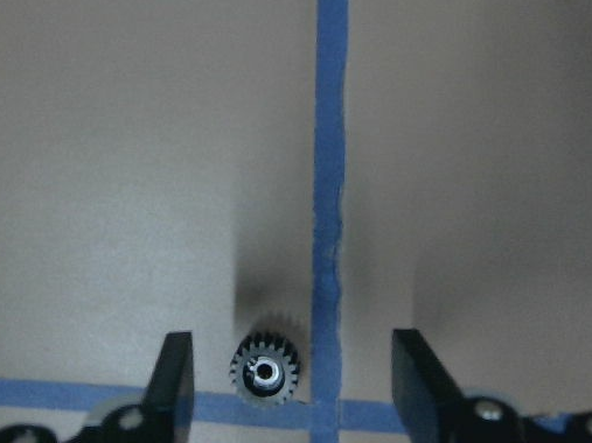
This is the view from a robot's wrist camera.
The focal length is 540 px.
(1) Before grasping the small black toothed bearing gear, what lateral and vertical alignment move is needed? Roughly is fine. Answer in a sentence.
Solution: You'd go 7 mm to the left and 9 mm down.
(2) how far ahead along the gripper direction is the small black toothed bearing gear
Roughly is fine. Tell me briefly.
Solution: Looks like 13 mm.
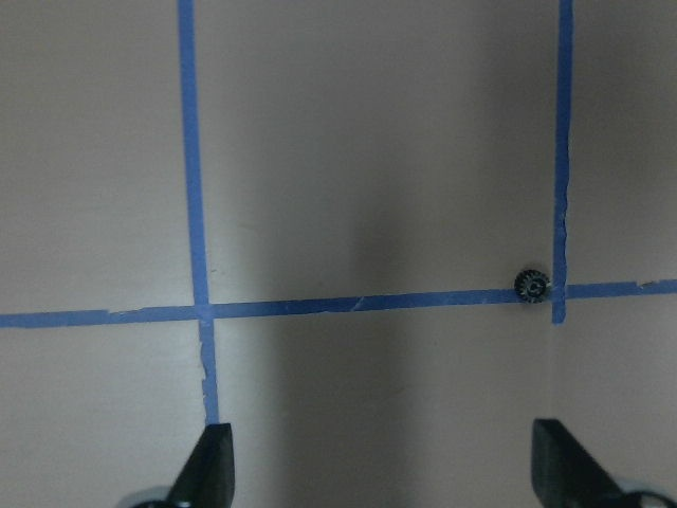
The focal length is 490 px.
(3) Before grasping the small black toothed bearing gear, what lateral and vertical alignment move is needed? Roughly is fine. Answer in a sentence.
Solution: You'd go 115 mm to the right and 20 mm up.
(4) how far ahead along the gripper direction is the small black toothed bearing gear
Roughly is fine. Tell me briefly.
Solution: Looks like 175 mm.
